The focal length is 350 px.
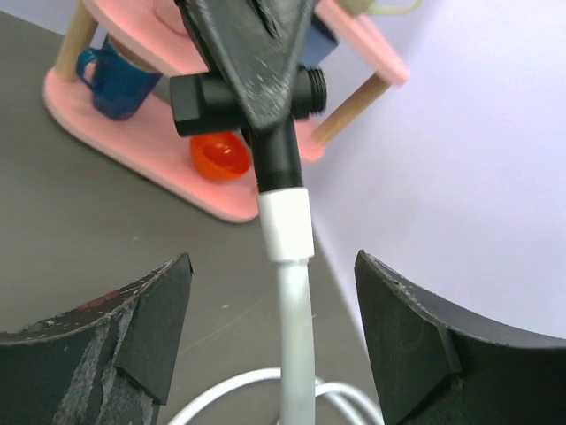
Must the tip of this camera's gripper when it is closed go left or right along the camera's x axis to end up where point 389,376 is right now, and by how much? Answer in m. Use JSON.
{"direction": "right", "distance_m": 0.035}

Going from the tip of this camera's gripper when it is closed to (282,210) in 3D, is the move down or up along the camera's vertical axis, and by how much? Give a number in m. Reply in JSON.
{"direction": "up", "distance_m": 0.022}

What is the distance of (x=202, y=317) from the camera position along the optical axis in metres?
0.475

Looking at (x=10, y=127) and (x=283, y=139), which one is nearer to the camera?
(x=283, y=139)

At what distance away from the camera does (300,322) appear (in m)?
0.142

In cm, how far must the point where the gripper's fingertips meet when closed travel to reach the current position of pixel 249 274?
43.9

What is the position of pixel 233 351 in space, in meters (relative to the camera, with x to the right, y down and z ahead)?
(-0.068, 0.187, 0.477)

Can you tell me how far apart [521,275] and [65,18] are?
0.891 meters

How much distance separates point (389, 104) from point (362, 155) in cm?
11.8

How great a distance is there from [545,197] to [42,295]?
0.697 m

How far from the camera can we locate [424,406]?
7.7 cm

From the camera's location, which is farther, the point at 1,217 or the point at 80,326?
the point at 1,217

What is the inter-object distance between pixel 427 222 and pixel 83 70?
0.604m

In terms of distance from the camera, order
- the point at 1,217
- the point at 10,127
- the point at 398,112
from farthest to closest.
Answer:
the point at 398,112 > the point at 10,127 > the point at 1,217

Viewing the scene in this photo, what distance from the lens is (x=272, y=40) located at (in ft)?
0.431

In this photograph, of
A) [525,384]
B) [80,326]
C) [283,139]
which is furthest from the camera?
[283,139]

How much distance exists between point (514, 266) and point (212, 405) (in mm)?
504

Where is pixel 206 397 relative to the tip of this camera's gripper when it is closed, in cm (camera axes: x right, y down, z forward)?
(-8.7, 19.6, 26.1)

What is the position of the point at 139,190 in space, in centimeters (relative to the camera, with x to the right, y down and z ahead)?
(-21.7, -3.7, 52.2)

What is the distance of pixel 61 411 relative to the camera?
0.064m

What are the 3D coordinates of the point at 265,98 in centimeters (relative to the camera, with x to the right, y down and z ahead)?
(-0.7, -4.5, 13.2)

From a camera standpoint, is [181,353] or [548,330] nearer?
[181,353]

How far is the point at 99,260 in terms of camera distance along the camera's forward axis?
42.2cm

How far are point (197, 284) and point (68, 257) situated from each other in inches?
6.65

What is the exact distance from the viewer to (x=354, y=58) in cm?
80.1

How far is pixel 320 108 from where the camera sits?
0.479 feet

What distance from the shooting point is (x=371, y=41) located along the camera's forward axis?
0.415m
